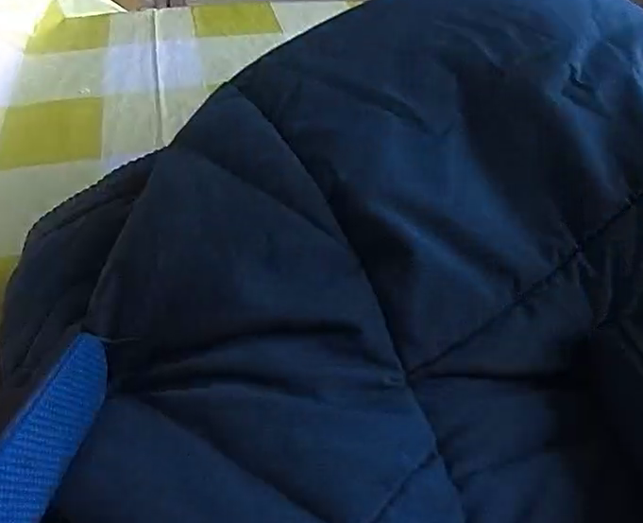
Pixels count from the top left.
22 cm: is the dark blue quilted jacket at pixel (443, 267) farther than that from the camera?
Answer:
No
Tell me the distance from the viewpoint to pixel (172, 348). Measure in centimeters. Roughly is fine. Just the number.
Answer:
11
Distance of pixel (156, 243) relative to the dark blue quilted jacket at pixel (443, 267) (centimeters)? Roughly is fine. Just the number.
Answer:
6
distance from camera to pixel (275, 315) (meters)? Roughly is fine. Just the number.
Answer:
0.11
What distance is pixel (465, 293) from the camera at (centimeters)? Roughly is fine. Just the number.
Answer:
12
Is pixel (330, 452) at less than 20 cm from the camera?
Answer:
Yes
